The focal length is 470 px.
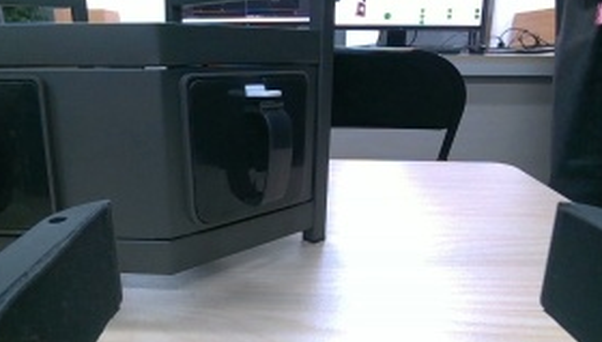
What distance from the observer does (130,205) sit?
0.178 meters

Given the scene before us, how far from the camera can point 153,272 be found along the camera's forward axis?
18.3 cm

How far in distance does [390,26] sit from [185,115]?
1788mm

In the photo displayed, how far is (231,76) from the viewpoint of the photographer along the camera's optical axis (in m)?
0.183

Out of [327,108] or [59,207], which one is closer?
[59,207]

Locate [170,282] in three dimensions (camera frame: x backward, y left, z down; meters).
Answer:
(-0.200, 0.057, 0.049)

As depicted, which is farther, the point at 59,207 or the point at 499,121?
the point at 499,121

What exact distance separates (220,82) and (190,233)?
60 millimetres

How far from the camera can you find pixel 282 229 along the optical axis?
0.739 ft

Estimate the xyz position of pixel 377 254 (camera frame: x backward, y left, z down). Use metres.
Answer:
(-0.234, -0.038, 0.042)

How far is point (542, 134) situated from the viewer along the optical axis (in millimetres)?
1490

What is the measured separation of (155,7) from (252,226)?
3325mm

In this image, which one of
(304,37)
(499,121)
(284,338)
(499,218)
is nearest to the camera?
(284,338)

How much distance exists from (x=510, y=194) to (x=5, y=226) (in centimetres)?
31.2

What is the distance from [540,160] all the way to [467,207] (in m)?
1.367

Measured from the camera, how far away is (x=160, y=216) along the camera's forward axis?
178 mm

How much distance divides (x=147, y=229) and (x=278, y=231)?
0.216 ft

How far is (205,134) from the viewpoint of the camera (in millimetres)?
179

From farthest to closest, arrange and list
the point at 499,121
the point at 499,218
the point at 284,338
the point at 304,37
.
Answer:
the point at 499,121, the point at 499,218, the point at 304,37, the point at 284,338

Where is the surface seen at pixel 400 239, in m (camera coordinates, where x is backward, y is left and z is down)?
(-0.253, -0.054, 0.037)

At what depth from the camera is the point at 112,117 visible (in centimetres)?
17.0

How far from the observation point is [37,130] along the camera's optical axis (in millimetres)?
170

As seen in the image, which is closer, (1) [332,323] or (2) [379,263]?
(1) [332,323]
